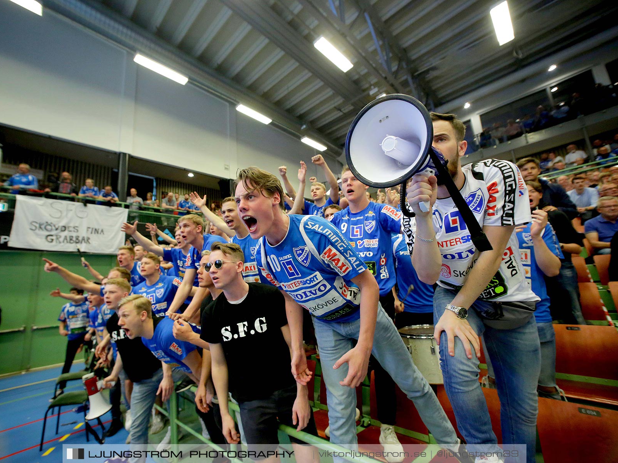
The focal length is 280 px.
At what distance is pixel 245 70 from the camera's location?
34.0 ft

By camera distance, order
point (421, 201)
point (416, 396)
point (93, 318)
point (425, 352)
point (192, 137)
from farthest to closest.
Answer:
point (192, 137), point (93, 318), point (425, 352), point (416, 396), point (421, 201)

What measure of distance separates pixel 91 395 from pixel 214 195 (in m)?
11.4

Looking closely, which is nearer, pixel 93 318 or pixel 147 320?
pixel 147 320

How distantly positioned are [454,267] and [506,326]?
0.33 m

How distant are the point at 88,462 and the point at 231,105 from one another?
1206 centimetres

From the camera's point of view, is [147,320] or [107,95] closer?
[147,320]

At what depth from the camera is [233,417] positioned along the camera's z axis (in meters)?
2.40

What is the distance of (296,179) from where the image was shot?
15045 millimetres

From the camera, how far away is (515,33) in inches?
336

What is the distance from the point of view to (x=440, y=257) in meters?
1.21

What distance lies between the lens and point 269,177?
5.66 ft

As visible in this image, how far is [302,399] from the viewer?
165 centimetres

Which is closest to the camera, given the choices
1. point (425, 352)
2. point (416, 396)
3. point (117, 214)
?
point (416, 396)

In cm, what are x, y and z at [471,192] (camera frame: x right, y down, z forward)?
(70, -17, 127)

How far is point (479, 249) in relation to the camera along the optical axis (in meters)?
1.07

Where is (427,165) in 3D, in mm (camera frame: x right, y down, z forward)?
(421, -238, 1041)

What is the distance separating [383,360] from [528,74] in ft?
44.6

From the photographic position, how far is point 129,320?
256cm

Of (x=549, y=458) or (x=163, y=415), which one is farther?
(x=163, y=415)

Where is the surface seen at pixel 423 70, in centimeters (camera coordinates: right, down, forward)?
(397, -565, 1017)

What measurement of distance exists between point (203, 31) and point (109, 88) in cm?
350

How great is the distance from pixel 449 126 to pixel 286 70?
423 inches
